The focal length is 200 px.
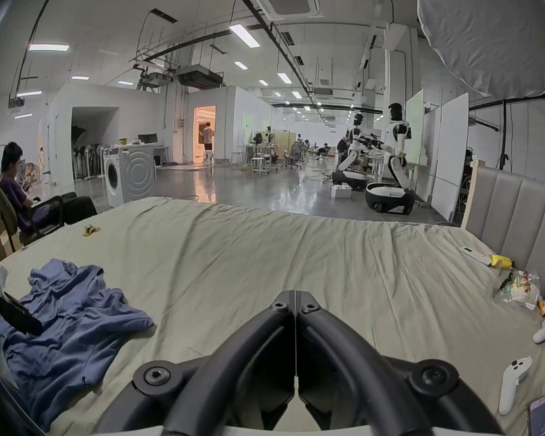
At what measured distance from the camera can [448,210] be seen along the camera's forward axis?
6.508ft

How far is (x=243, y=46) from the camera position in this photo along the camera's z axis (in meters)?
5.13

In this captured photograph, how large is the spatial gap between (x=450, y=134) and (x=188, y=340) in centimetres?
337.7

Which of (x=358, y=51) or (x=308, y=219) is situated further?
(x=358, y=51)

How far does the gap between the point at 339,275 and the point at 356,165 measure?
458.3 cm

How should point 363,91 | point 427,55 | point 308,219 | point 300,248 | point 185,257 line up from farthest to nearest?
point 363,91, point 427,55, point 308,219, point 300,248, point 185,257

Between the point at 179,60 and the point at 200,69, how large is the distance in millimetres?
1314

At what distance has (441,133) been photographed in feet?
7.19

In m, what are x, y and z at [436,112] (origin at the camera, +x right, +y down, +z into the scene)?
(2.773, -1.815, 2.331)

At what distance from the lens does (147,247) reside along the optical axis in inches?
24.00

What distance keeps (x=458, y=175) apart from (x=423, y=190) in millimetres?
1378

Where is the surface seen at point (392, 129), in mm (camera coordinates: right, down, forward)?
(1582, -1183, 2175)

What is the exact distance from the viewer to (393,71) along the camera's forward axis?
396.9 centimetres

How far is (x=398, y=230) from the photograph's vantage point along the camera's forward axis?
77.1cm

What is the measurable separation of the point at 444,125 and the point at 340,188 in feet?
6.72

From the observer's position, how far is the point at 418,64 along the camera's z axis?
11.794 feet

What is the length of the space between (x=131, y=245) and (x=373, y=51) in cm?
753.6

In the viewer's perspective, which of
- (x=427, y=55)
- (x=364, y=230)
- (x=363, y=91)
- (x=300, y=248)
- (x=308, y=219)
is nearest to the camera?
(x=300, y=248)

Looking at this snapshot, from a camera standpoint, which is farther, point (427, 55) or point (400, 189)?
point (427, 55)

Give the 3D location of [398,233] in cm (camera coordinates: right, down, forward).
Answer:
(53.4, 7.4, 74.1)

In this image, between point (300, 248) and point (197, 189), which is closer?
point (300, 248)

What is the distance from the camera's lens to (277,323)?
0.266 ft

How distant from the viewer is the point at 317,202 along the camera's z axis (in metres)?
3.06
